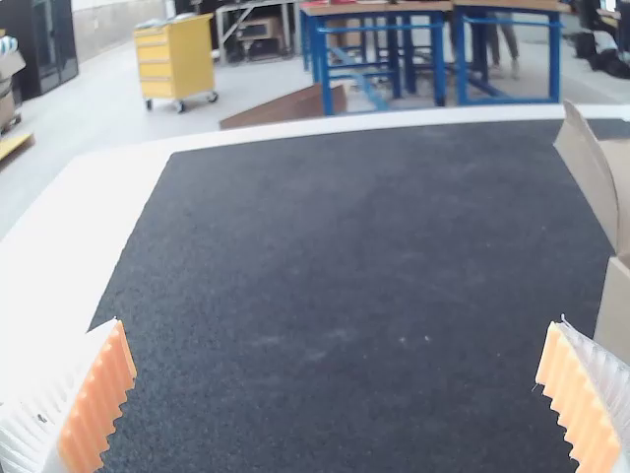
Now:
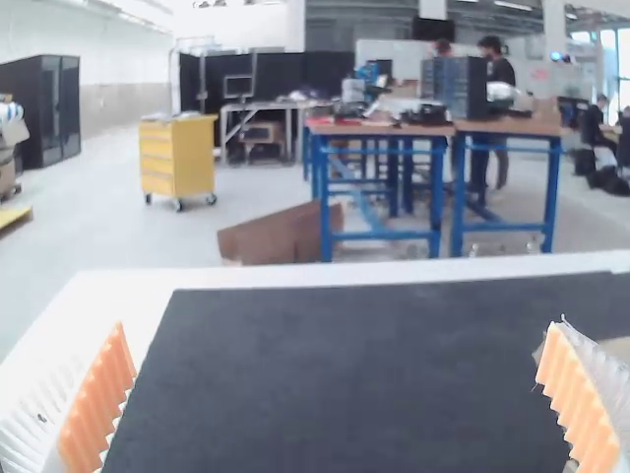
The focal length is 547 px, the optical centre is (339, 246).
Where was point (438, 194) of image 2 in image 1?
[440, 71]
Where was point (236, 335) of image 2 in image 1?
[236, 183]
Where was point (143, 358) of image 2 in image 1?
[138, 216]
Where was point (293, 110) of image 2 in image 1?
[290, 4]
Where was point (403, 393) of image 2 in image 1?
[417, 219]
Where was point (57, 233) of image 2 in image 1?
[60, 150]
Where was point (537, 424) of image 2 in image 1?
[567, 247]
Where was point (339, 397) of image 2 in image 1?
[348, 227]
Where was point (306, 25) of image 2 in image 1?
out of view
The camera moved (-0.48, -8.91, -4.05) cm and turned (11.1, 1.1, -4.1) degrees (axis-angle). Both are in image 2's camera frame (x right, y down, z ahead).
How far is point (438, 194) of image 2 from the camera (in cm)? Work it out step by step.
Match in image 1: (440, 71)
Lens distortion: too large to triangulate
Depth by eye ≈ 309.5 cm
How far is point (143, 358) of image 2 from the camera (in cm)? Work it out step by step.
Match in image 1: (138, 216)
Lens distortion: too large to triangulate
Depth by eye ≈ 73.8 cm
